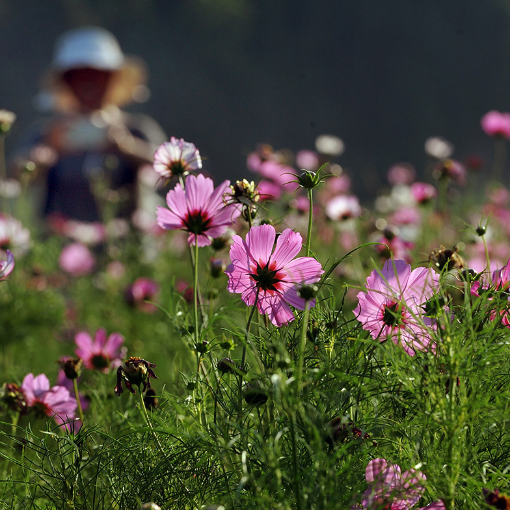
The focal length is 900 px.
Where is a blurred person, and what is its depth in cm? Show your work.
Position in the image: (92, 130)
Edge pixels: (86, 220), (95, 26)
Size in pixels = √((95 - 86)² + (220 - 26)²) = 194 px
Actual size ≈ 62.1 cm
Distance = focal length · actual size / size in pixels = 900 · 62.1 / 194 = 288.1 cm
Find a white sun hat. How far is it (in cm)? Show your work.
Position in the image: (88, 50)
Edge pixels: (56, 50), (121, 50)
Size in pixels = 121 - 56 = 65 px
Actual size ≈ 21.6 cm
Distance = focal length · actual size / size in pixels = 900 · 21.6 / 65 = 299.1 cm
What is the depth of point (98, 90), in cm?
302.1
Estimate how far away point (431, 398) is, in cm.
83.1
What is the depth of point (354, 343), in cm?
85.0
